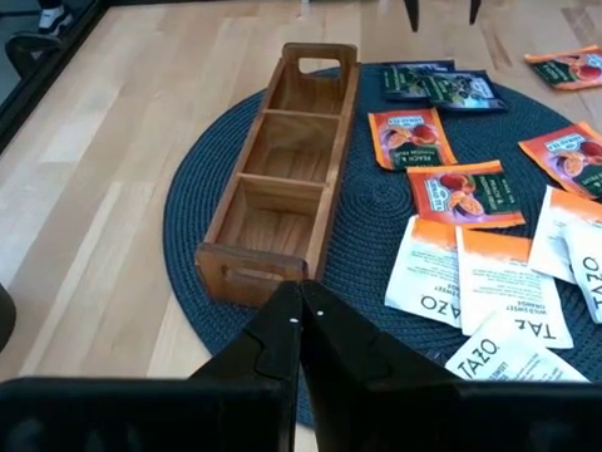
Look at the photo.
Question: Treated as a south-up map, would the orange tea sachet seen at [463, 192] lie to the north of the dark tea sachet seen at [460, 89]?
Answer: Yes

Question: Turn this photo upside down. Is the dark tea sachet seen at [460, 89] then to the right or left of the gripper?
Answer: Left

